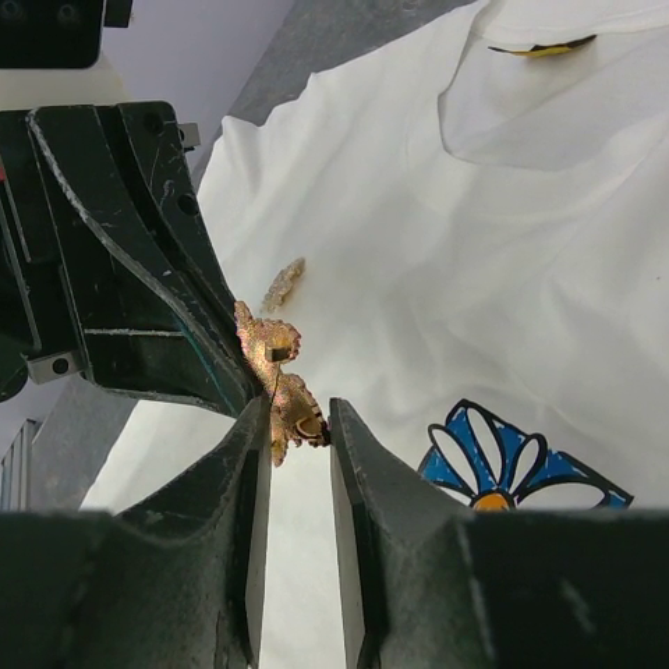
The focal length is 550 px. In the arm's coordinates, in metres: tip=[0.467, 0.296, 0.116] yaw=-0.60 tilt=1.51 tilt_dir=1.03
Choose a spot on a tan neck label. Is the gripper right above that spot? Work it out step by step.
Tan neck label: at (542, 50)
Spot straight below the gripper: (304, 412)
Error right in the picture ≈ 0.084 m
Error up in the picture ≈ 0.198 m
Picture right, in the arm's axes = (cos(yaw), sin(yaw)) = (cos(-0.60), sin(-0.60)) = (0.825, -0.565)
Picture up, in the arm's axes = (-sin(yaw), cos(yaw)) = (0.565, 0.825)
Move = error right · picture right + error up · picture up = 0.084 · (0.825, -0.565) + 0.198 · (0.565, 0.825) = (0.181, 0.116) m
New position = tip + move = (0.467, 0.296) + (0.181, 0.116) = (0.648, 0.412) m
Length of the move = √(0.181² + 0.116²) = 0.215 m
Lined up (within 0.02 m)? 0.215 ≥ 0.02, so no
